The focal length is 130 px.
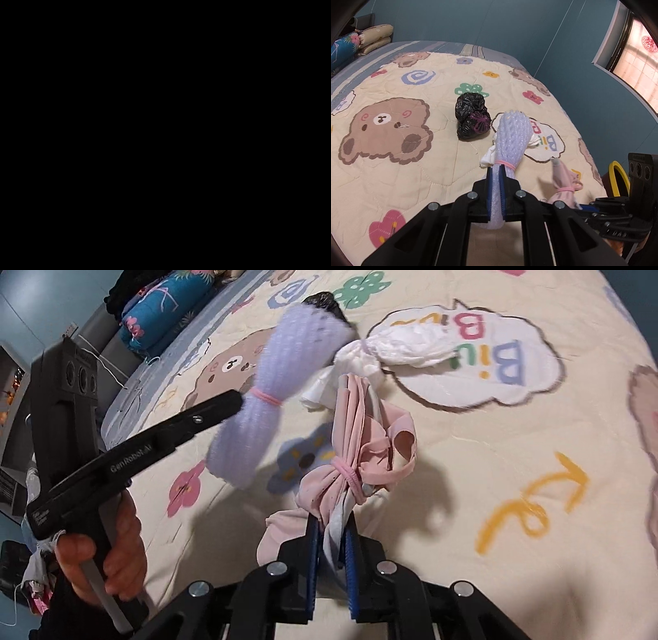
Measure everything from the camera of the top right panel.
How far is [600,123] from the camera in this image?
0.591 m

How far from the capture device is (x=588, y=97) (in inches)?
27.28

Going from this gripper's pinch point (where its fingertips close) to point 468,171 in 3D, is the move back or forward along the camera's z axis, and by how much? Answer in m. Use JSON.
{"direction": "forward", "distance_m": 0.059}

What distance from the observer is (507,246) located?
12.3 centimetres

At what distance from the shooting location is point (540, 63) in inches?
53.55

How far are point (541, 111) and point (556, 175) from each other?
262mm

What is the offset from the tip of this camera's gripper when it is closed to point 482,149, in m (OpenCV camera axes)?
(-0.022, -0.016, 0.094)

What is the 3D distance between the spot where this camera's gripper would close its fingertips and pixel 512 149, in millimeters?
32

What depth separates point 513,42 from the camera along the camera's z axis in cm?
116.9

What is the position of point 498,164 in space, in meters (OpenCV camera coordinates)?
(0.005, 0.027, 0.131)

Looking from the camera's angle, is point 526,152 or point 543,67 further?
point 543,67

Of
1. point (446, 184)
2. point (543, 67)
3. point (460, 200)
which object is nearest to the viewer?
point (460, 200)

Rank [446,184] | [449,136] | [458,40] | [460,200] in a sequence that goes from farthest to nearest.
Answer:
[458,40]
[449,136]
[446,184]
[460,200]

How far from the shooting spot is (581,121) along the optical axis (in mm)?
755

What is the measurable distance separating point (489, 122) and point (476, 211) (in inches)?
7.19

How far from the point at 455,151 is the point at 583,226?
0.652ft

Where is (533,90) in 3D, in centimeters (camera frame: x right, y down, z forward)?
(15.9, -19.5, 46.2)

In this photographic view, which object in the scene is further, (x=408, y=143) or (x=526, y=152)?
(x=526, y=152)

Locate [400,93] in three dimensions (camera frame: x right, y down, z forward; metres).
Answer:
(-0.247, -0.120, 0.245)

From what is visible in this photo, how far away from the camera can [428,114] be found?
0.234 m

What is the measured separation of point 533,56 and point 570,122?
4.425 feet

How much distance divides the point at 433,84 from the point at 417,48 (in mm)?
842

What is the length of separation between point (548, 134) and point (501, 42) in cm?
142.4

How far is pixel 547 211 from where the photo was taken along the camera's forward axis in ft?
0.220

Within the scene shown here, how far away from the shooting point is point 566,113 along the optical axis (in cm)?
91.7

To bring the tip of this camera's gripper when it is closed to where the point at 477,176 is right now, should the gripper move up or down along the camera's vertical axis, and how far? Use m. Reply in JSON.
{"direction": "down", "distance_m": 0.024}
